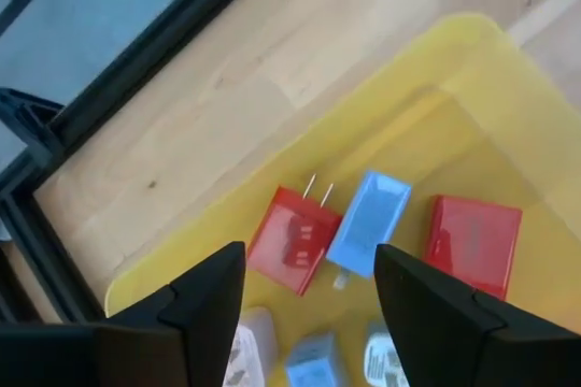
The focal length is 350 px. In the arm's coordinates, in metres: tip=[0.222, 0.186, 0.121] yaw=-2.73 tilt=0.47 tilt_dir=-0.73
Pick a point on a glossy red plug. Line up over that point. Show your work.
Glossy red plug: at (298, 227)
Going straight down, the gripper lands at: (328, 242)
Error right in the picture ≈ -0.019 m
Error up in the picture ≈ 0.008 m
Picture right, in the arm's axes = (cos(yaw), sin(yaw)) = (cos(-2.73), sin(-2.73)) = (-0.916, -0.400)
Picture up, in the arm's axes = (-sin(yaw), cos(yaw)) = (0.400, -0.916)
Move = error right * picture right + error up * picture up = -0.019 * (-0.916, -0.400) + 0.008 * (0.400, -0.916) = (0.021, 0.000) m
Goal = tip + move = (0.222, 0.186) + (0.021, 0.000) = (0.243, 0.186) m
Length of the move = sqrt(0.021^2 + 0.000^2) = 0.021 m
Already lined up (within 0.02 m)? 0.021 >= 0.02, so no
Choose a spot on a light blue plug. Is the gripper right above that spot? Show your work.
Light blue plug: at (382, 197)
Going straight down, the gripper lands at: (328, 242)
Error right in the picture ≈ 0.029 m
Error up in the picture ≈ 0.024 m
Picture right, in the arm's axes = (cos(yaw), sin(yaw)) = (cos(-2.73), sin(-2.73)) = (-0.916, -0.400)
Picture up, in the arm's axes = (-sin(yaw), cos(yaw)) = (0.400, -0.916)
Move = error right * picture right + error up * picture up = 0.029 * (-0.916, -0.400) + 0.024 * (0.400, -0.916) = (-0.017, -0.034) m
Goal = tip + move = (0.222, 0.186) + (-0.017, -0.034) = (0.205, 0.152) m
Length of the move = sqrt((-0.017)^2 + (-0.034)^2) = 0.038 m
Lined up (within 0.02 m)? 0.038 >= 0.02, so no
